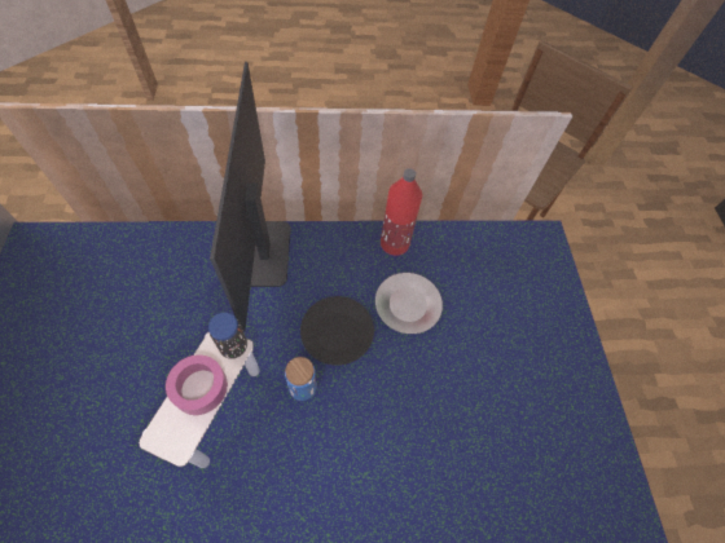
1. what depth is the plate at 337,330 at
[meters]
The distance between the lens and the plate at 337,330 is 1.222 m.
2. What's the z-distance of the bottle at 400,213 from the camera (meters)?
The photo places the bottle at 400,213 at a depth of 1.178 m.
3. Find the depth of point 312,384. [meters]
The photo places point 312,384 at a depth of 1.060 m.
4. What distance separates point 184,322 from the camera (meters)?
Seen from the camera, point 184,322 lies at a depth of 1.212 m.
5. does the camera sit more than 2 m from point 365,521
Yes or no?
no
6. does point 238,298 sit closer to the lens than point 269,230 does
Yes or no?
yes
7. Estimate depth: point 389,287. [meters]
The distance from the camera to point 389,287 is 1.285 m.
